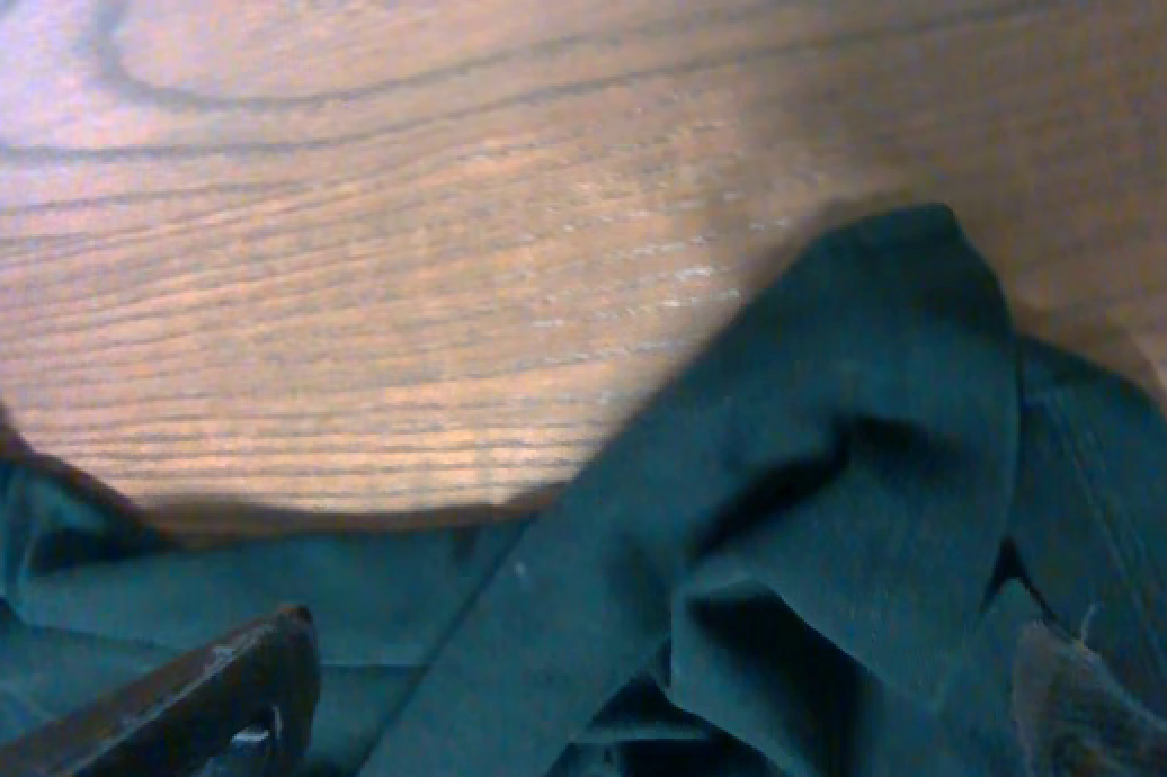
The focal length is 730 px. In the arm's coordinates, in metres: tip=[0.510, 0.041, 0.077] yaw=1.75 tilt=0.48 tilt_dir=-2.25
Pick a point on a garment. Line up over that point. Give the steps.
Garment: at (715, 640)
Where the gripper would land: (756, 556)
Offset right in the picture: about -0.009 m
Offset up in the picture: about -0.021 m
Picture right, in the arm's axes = (cos(yaw), sin(yaw)) = (cos(1.75), sin(1.75)) = (-0.178, 0.984)
Picture up, in the arm's axes = (-sin(yaw), cos(yaw)) = (-0.984, -0.178)
Move = offset right * picture right + offset up * picture up = -0.009 * (-0.178, 0.984) + (-0.021) * (-0.984, -0.178) = (0.022, -0.005) m
Target = tip + move = (0.510, 0.041) + (0.022, -0.005) = (0.532, 0.036) m
Length of the move = sqrt(0.022^2 + (-0.005)^2) = 0.023 m
Lined up before moving (within 0.02 m)? 0.023 >= 0.02, so no
